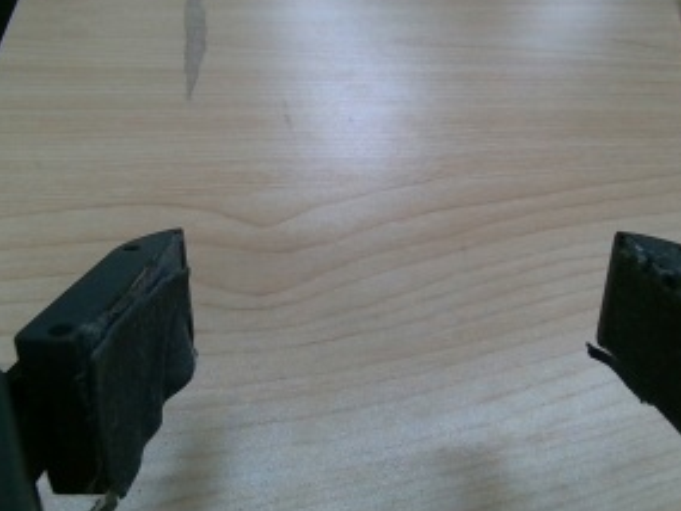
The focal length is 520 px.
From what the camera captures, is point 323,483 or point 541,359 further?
point 541,359

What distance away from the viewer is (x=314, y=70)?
0.692 ft

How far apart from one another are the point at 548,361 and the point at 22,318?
133 millimetres

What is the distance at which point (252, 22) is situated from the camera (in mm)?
231

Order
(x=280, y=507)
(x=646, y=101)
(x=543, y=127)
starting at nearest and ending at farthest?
(x=280, y=507), (x=543, y=127), (x=646, y=101)

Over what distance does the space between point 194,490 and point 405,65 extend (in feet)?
0.598

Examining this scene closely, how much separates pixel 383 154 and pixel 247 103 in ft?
0.180

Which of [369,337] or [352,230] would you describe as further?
[352,230]

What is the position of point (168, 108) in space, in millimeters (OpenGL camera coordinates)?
(-61, 53, -185)

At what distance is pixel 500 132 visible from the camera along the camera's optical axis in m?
0.197

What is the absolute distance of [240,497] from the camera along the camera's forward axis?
0.107 metres

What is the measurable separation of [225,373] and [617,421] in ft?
0.314

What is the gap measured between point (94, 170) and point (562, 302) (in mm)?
146

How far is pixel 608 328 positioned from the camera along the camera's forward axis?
3.73 inches

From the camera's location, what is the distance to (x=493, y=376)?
130 mm

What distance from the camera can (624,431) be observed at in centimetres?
12.4

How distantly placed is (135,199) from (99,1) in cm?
12.9

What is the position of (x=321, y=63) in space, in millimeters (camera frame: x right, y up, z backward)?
(-8, 80, -215)

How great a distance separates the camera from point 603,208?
0.175 m

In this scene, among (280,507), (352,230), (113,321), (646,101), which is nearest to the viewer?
(113,321)

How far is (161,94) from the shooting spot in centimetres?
19.0

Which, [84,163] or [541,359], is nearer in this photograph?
[541,359]

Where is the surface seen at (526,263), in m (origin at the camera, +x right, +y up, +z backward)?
(0.056, -0.002, -0.156)
